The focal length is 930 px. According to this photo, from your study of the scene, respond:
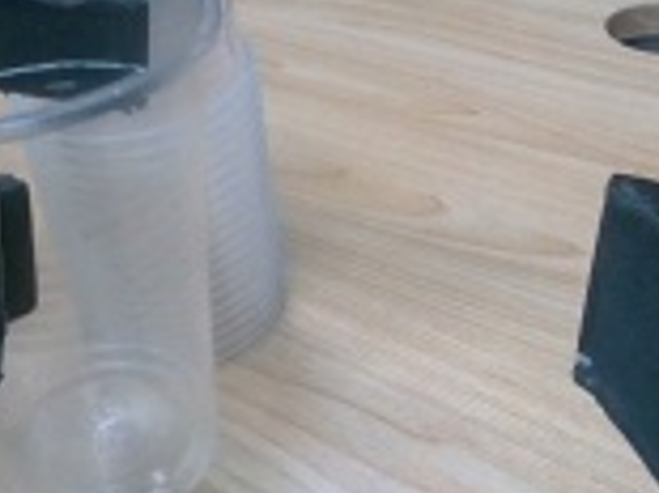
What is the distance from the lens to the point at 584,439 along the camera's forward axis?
26.6 cm

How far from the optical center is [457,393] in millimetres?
280

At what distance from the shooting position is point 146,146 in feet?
0.47

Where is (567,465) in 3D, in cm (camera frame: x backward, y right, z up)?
(-25.9, 6.2, -5.8)

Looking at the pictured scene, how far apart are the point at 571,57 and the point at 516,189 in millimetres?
103

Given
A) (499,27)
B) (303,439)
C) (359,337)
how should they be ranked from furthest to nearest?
(499,27)
(359,337)
(303,439)

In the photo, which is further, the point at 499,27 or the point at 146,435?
the point at 499,27

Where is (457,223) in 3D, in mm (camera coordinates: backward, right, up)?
(-340, 44, 9)

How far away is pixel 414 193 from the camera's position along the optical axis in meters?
0.35

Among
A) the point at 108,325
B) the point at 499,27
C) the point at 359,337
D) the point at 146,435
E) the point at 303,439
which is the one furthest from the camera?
the point at 499,27

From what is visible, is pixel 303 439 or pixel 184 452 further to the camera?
pixel 303 439

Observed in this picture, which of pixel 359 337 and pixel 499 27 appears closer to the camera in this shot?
pixel 359 337

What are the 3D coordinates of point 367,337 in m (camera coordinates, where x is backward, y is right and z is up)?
(-0.298, 0.011, -0.028)

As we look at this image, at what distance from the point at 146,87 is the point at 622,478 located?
178 mm

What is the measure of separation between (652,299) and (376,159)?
280mm

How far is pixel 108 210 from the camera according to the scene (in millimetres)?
144

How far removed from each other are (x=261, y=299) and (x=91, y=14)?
0.13 meters

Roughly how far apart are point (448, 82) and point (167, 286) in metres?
0.28

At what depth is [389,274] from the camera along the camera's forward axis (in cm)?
32.0

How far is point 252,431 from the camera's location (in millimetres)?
271

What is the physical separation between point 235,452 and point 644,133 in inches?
8.29

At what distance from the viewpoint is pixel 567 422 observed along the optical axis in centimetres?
27.1

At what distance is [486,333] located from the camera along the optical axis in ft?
0.97
